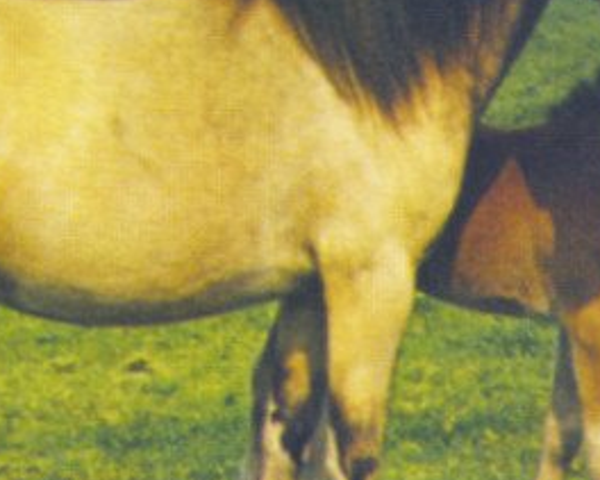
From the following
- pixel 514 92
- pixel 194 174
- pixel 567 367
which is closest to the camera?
pixel 194 174

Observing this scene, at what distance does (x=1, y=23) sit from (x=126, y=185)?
0.66 metres

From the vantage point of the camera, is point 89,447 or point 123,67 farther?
point 89,447

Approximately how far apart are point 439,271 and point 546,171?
1.89ft

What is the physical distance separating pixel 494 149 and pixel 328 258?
1.41 meters

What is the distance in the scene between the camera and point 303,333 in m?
5.85

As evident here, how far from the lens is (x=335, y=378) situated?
5.32 m

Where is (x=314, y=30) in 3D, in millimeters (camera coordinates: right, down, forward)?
(49, -700, 5276)

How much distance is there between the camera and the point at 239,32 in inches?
209

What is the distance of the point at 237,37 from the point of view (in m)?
5.31

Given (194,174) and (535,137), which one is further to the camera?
(535,137)

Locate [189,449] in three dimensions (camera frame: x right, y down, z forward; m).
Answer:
(-0.58, 1.10, 8.48)

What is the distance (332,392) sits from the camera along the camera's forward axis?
5346 mm

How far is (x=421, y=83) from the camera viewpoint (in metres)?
5.28

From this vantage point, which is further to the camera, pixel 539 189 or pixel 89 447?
pixel 89 447

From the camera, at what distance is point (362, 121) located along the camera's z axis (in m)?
5.24

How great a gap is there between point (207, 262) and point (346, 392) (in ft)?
2.08

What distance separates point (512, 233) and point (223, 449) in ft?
9.38

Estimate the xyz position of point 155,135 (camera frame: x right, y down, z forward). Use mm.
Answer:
(-468, -339, 5148)

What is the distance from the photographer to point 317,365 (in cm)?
590

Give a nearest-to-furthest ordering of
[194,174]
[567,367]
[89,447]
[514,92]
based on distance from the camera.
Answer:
[194,174]
[567,367]
[89,447]
[514,92]

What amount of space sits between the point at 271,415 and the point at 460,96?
4.83 feet

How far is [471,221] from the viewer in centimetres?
619
